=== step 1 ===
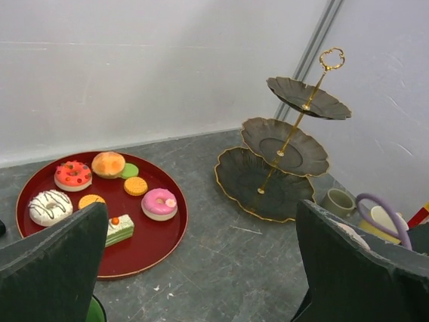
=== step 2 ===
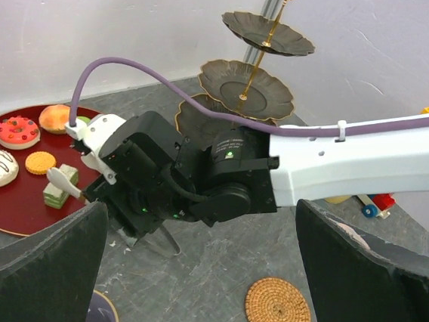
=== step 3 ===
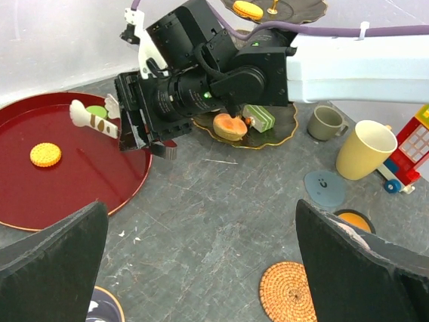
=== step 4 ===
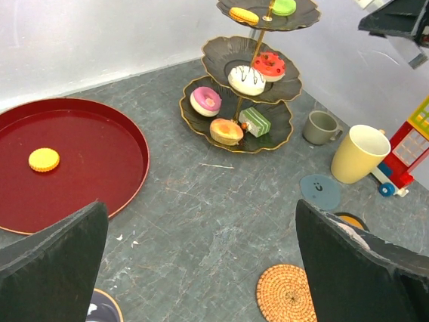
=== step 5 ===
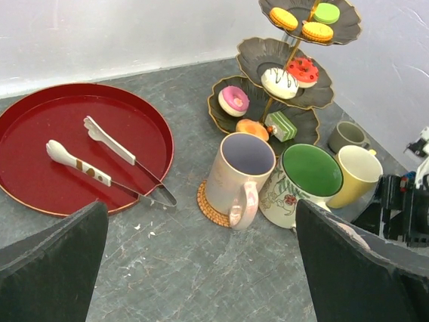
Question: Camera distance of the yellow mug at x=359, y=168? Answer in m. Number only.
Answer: 0.568

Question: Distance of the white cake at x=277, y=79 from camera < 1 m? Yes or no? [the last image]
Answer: Yes.

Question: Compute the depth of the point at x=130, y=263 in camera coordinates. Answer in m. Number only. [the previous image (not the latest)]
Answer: 0.478

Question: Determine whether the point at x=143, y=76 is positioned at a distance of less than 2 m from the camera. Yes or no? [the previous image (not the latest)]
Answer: Yes.

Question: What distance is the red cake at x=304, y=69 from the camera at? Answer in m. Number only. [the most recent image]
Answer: 0.632

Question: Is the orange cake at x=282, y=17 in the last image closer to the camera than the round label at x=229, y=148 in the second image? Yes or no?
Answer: No.

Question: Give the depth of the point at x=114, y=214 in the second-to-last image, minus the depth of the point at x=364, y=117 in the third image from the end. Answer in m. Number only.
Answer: -0.312

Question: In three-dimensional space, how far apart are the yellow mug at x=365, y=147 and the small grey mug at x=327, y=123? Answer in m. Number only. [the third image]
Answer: 0.154

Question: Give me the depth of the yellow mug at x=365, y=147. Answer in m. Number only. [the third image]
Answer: 0.590

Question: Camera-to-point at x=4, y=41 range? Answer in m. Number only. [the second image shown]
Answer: 0.566

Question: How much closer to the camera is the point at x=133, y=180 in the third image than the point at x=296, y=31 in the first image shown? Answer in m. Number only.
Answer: 0.328

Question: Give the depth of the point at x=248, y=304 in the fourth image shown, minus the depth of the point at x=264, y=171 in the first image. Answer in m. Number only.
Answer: -0.355

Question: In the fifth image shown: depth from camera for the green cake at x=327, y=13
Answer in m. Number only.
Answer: 0.555

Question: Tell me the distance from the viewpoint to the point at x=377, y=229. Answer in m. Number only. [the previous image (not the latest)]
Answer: 0.617

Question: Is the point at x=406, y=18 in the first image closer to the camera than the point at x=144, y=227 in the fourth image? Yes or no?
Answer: No.

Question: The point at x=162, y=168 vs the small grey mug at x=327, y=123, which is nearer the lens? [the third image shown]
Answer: point at x=162, y=168

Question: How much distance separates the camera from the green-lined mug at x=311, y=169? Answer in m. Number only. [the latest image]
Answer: 0.524

